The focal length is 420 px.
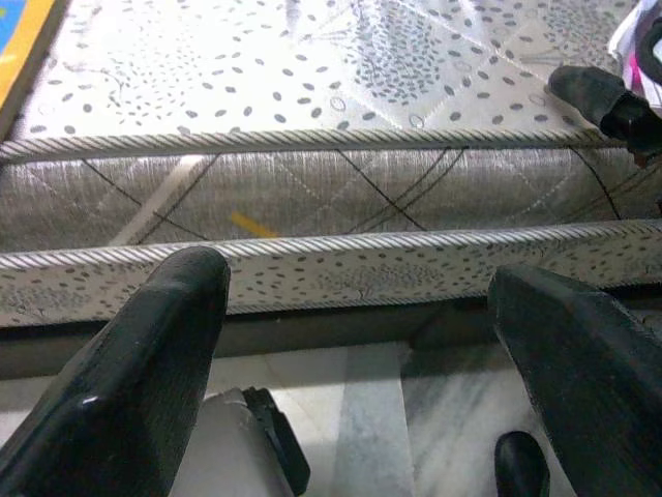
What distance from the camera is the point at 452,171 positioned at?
25.3cm

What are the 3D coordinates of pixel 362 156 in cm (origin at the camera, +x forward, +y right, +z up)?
(24.6, 1.6, 5.4)

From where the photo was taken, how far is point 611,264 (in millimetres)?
357

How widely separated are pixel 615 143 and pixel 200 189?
25.2 cm

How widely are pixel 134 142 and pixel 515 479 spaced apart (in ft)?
1.96

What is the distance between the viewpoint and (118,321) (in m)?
0.07

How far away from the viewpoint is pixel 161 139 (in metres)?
0.23

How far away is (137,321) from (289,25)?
0.27 m

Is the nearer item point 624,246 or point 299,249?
point 299,249

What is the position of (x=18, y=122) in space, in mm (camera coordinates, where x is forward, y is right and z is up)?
(238, -179, 72)

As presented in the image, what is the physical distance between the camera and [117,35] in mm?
274

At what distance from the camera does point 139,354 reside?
6.0 cm

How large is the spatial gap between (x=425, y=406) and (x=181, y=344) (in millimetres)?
597

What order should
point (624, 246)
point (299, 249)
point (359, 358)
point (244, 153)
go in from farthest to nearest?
point (359, 358) → point (624, 246) → point (299, 249) → point (244, 153)

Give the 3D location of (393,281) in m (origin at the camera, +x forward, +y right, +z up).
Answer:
(0.347, 0.049, -0.025)

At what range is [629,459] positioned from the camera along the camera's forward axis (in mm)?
61

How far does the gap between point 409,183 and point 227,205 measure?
11.0 cm

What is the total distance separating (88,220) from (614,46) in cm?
36.4

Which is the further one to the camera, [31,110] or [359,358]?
[359,358]

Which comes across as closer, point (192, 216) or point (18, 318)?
point (192, 216)

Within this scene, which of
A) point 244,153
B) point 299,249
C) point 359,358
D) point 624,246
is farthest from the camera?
point 359,358

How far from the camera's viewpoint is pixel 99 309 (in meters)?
0.34

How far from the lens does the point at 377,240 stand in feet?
0.92
